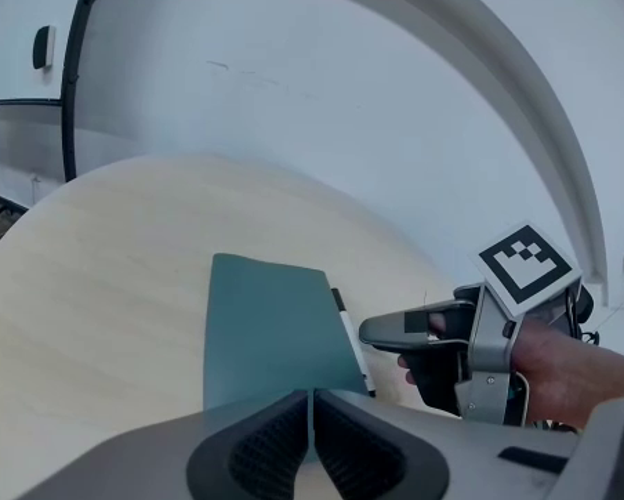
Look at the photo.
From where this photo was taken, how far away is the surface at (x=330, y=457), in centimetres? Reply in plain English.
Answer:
The surface at (x=330, y=457) lies at roughly 7.1 cm from the camera.
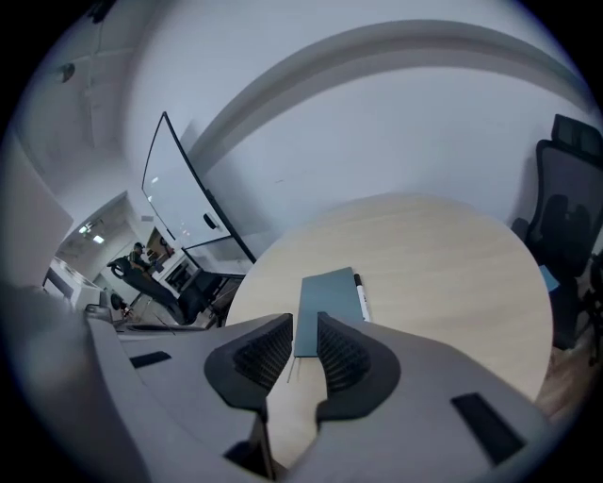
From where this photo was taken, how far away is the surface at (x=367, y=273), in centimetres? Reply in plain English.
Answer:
The surface at (x=367, y=273) lies at roughly 37.6 cm from the camera.
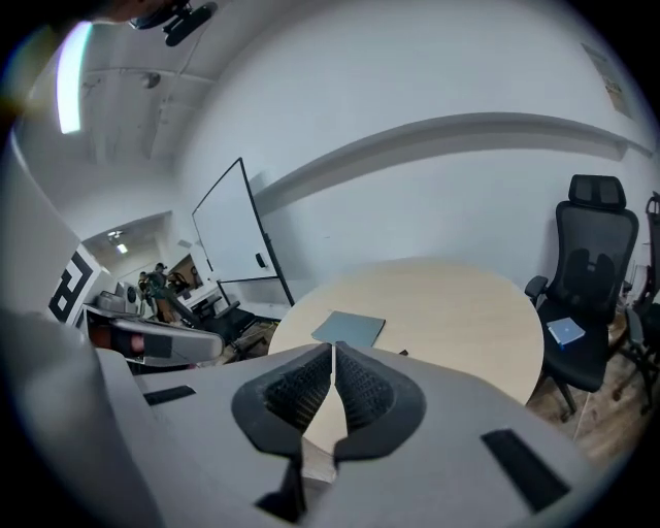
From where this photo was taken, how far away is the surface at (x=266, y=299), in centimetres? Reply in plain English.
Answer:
The surface at (x=266, y=299) lies at roughly 197.8 cm from the camera.
